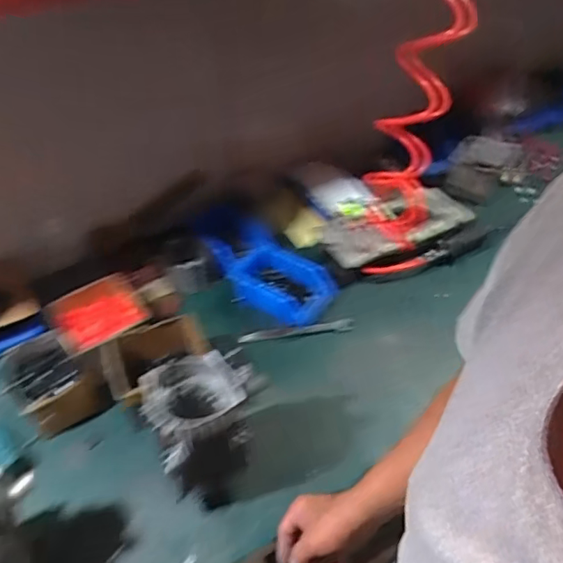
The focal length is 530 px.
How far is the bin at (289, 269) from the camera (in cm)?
108.4
